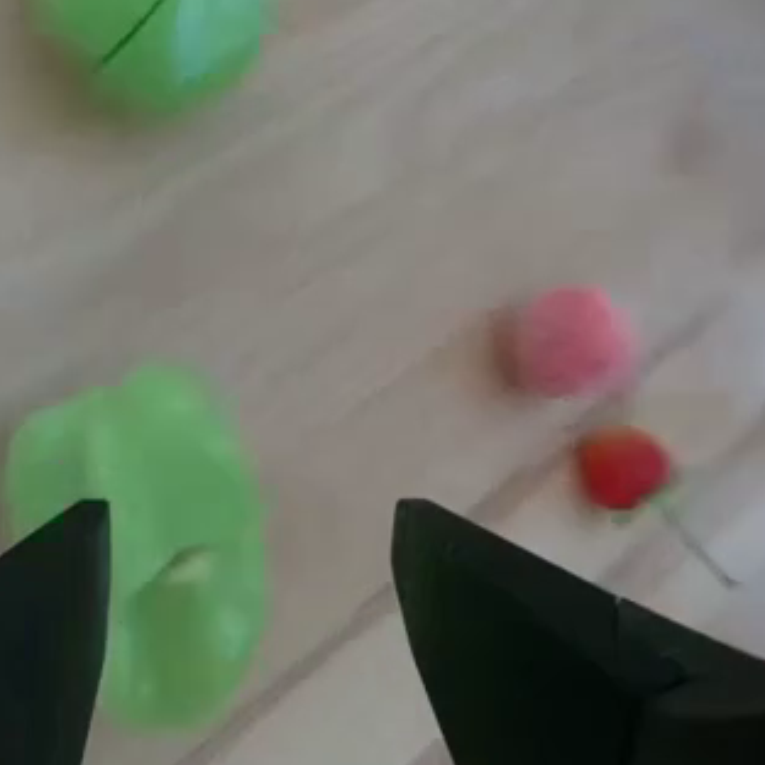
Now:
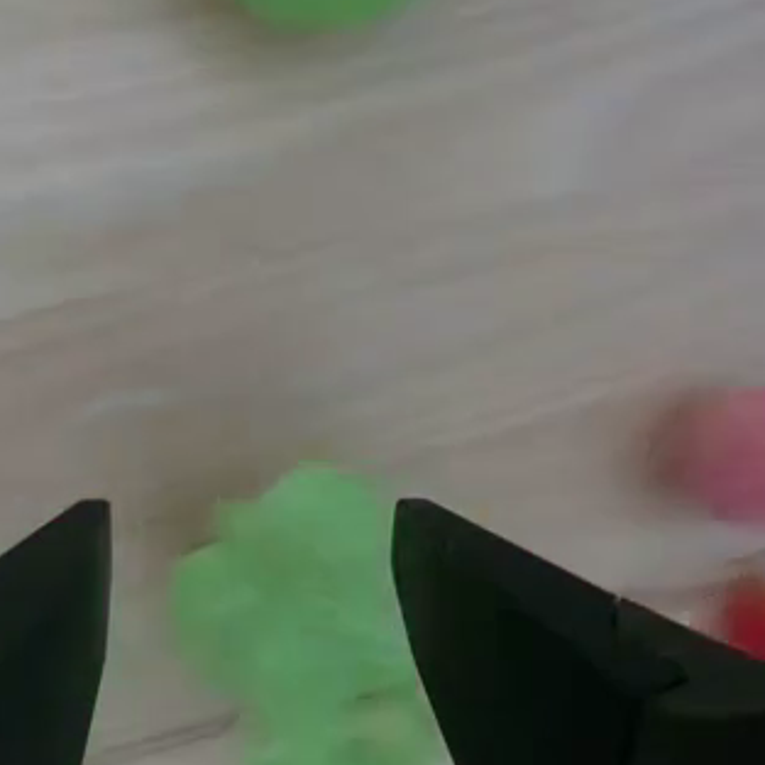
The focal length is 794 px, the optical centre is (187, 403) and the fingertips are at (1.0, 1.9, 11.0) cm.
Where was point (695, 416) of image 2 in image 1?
[514, 327]
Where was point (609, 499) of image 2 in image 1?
[475, 411]
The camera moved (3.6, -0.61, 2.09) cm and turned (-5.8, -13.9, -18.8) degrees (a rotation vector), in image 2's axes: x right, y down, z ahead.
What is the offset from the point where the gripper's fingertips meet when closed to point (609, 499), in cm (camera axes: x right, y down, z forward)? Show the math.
Same point in image 1: (475, 411)
Lens distortion: small
Corrected for the turn = (475, 411) rotated by (5.8, 13.9, 18.8) degrees = (707, 466)
Parallax in x = 707 - 609 = 98 px
Pixels from centre = 707 - 187 = 520 px
Depth = (focal length * move right - pixels from centre * move ahead) / parallax = (794 * 3.6 - 520 * 2.09) / 98 = (2858.4 - 1086.8) / 98 = 1771.6 / 98 = 18.1 cm
Right of the camera = (x - centre x) * depth / focal length = (609 - 187) * 18.1 / 794 = 9.6 cm
Down from the camera = (y - centre y) * depth / focal length = (499 - 403) * 18.1 / 794 = 2.2 cm
From the fingertips = (right, down, depth) - fingertips = (9.6, 2.2, 18.1) - (1.0, 1.9, 11.0) = (8.6, 0.3, 7.1) cm
Between the fingers? no
